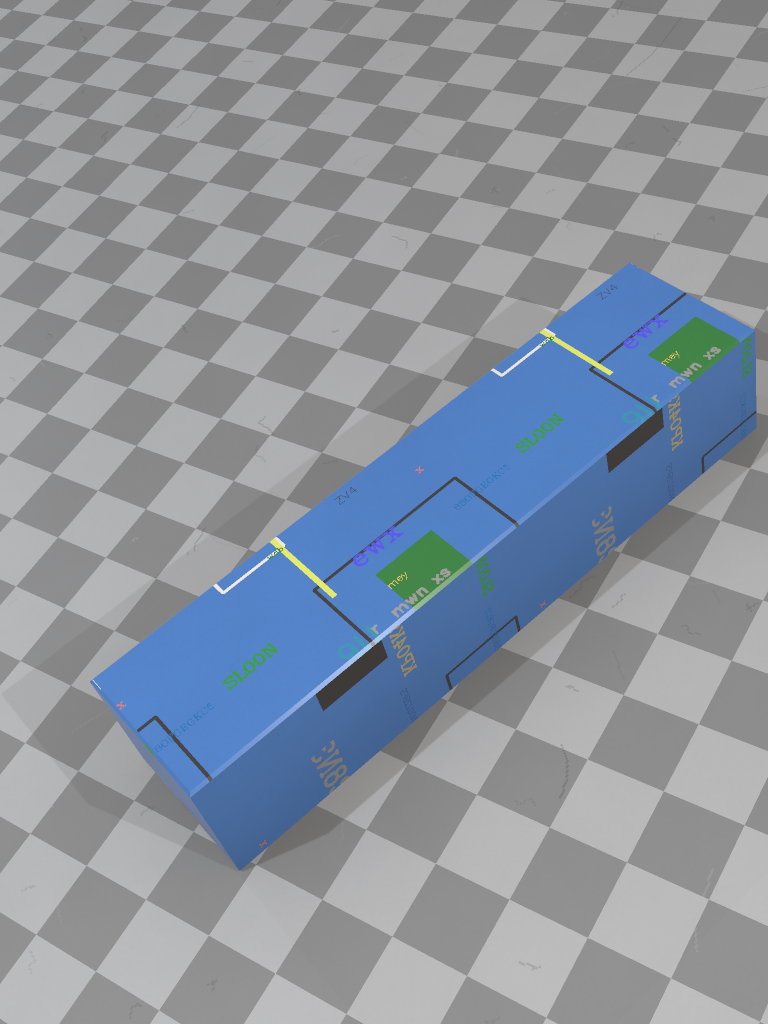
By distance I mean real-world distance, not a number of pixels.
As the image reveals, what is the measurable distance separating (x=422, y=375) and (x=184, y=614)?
5.08 inches

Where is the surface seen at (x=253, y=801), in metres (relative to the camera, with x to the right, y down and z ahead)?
(-0.030, 0.067, 0.320)

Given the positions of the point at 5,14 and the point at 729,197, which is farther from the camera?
the point at 5,14

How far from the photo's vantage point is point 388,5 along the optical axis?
0.57 m

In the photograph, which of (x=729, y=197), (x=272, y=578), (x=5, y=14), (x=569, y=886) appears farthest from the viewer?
(x=5, y=14)

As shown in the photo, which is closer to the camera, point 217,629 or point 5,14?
point 217,629

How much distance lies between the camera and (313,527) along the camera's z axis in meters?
0.34

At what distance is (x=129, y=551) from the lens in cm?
40.7

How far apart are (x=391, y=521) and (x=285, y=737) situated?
0.199 feet

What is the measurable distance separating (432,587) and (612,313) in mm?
98

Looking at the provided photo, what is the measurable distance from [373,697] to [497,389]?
0.09 meters

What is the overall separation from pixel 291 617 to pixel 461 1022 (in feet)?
0.32

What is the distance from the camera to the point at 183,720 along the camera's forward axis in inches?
12.44

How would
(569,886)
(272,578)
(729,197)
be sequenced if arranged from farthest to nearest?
(729,197) > (272,578) > (569,886)

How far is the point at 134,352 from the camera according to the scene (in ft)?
1.52

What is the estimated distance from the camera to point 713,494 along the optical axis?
37.4 centimetres

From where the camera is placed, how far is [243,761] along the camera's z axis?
309 mm

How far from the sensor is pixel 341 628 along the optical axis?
12.72 inches

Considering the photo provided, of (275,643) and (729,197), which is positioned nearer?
(275,643)

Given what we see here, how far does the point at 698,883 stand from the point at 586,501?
9.6 centimetres

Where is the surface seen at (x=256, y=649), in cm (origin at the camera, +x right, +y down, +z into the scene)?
(-3.0, 3.2, 32.4)

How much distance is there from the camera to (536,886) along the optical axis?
31.4 centimetres

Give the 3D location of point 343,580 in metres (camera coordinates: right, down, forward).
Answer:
(-0.010, 0.017, 0.332)
